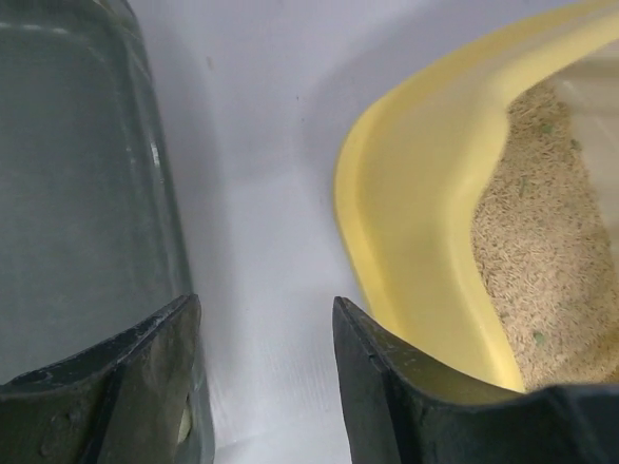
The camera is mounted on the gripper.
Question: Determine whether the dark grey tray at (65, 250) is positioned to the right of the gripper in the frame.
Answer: no

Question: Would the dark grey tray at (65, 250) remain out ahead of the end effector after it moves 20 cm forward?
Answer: no

